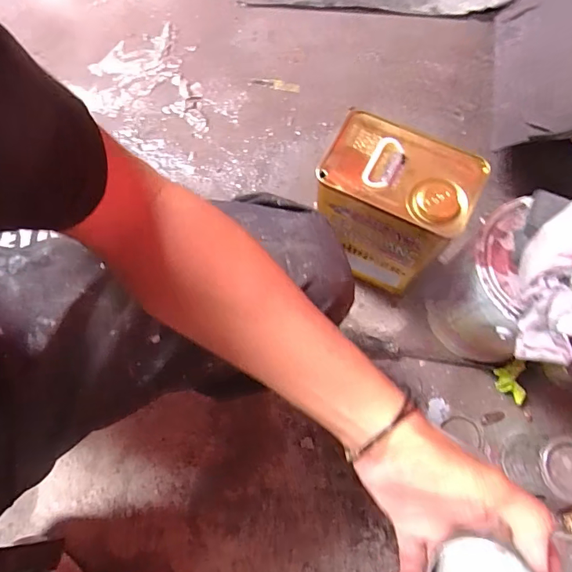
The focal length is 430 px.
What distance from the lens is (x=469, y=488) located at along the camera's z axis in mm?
263

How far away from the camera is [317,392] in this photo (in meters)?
0.296

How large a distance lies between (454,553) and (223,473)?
37.3 centimetres

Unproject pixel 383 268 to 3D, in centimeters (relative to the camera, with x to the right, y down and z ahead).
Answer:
(13.1, -2.4, 57.6)

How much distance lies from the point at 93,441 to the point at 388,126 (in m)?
0.577

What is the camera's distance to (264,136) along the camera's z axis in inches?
29.94

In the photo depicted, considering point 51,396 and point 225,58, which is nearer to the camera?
point 51,396

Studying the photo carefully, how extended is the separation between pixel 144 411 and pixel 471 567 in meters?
0.473

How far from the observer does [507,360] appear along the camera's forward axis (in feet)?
1.952

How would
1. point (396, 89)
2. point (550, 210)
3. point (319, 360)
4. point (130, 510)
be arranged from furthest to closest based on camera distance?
1. point (396, 89)
2. point (130, 510)
3. point (550, 210)
4. point (319, 360)

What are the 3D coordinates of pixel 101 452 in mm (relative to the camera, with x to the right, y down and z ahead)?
(-266, 240, 618)

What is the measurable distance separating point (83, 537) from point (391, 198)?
1.946ft

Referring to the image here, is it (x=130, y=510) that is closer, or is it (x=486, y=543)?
(x=486, y=543)

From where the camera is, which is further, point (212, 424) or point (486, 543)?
point (212, 424)

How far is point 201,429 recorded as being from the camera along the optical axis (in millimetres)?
626

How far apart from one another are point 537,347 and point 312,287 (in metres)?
0.236

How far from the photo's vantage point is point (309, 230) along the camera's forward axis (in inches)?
14.67

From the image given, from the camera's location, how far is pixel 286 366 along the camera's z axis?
29.1cm

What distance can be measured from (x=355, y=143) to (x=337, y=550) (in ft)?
1.685

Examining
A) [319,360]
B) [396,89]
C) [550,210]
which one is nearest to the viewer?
[319,360]

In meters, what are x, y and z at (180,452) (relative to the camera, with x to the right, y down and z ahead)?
(-0.153, 0.240, 0.619)

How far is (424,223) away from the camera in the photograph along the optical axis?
44.4 centimetres

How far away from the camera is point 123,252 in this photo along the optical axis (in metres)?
0.270
